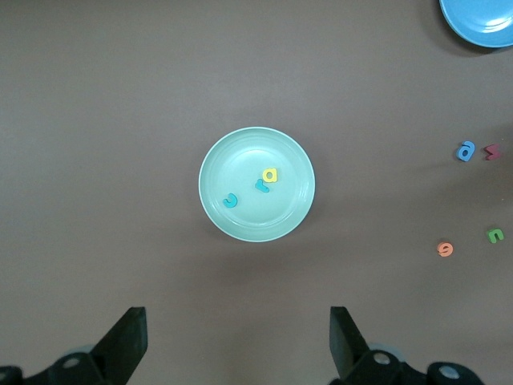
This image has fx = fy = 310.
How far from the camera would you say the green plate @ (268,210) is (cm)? 55.2 cm
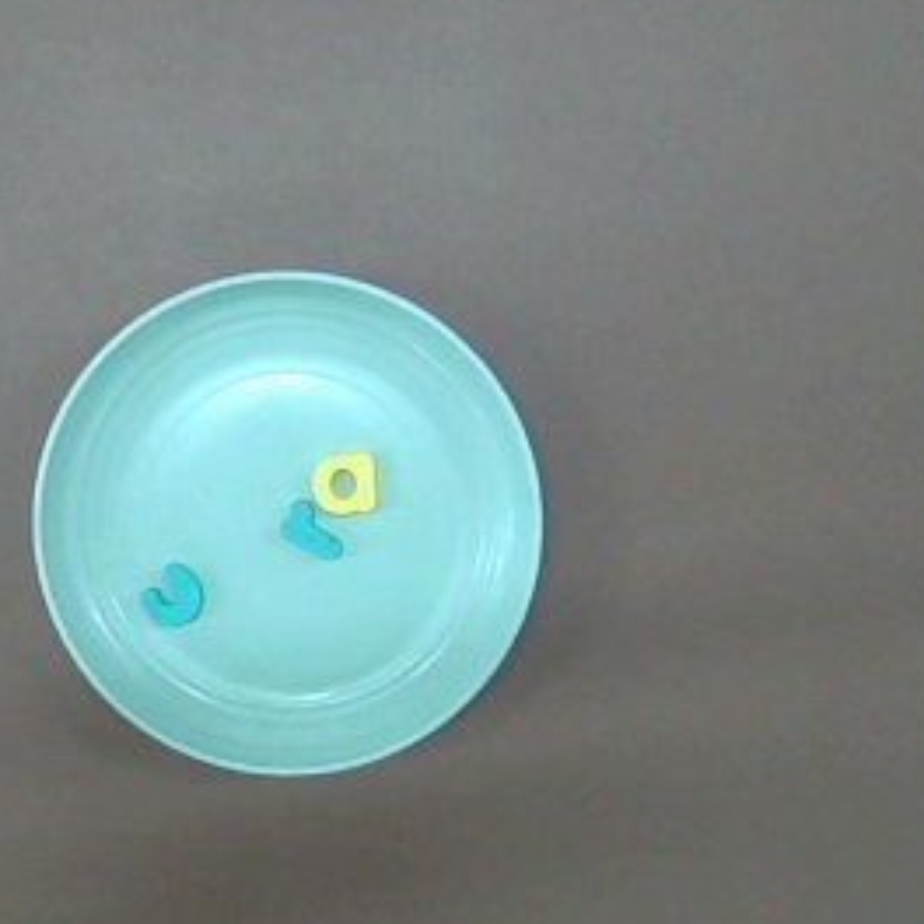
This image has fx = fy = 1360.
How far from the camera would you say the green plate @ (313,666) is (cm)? 55.3 cm
